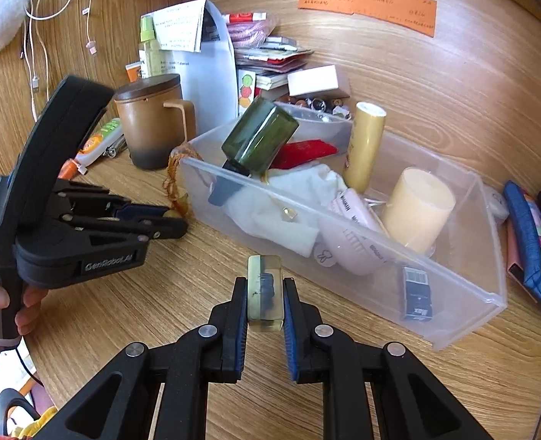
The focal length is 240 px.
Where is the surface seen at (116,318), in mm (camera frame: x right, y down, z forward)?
(-120, 77, 145)

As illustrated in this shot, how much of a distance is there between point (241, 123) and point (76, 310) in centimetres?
21.3

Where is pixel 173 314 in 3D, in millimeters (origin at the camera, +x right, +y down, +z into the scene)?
(-71, 70, 154)

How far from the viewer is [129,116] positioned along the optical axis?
0.743ft

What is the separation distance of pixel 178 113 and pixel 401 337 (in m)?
0.325

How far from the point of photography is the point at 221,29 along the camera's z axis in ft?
0.708

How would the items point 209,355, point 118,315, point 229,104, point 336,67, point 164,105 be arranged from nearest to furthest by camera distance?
point 209,355
point 118,315
point 164,105
point 336,67
point 229,104

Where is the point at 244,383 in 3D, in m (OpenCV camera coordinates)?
(-0.016, 0.103, 0.124)

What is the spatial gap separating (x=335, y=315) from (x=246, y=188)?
112mm

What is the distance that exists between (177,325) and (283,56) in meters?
0.311

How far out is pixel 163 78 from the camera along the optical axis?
0.232 m

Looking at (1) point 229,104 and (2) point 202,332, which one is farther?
(1) point 229,104

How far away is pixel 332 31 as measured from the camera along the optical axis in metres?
0.268

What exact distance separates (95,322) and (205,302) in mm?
98

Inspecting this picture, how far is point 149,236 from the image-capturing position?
15.6cm

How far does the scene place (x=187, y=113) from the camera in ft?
0.755

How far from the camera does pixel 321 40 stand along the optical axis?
287mm

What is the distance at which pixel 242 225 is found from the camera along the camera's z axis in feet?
0.609

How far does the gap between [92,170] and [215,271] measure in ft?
0.949

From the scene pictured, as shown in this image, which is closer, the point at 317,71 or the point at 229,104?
the point at 317,71

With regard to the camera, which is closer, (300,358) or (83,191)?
(300,358)

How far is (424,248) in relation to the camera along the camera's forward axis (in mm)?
168

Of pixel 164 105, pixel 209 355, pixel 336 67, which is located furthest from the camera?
pixel 336 67
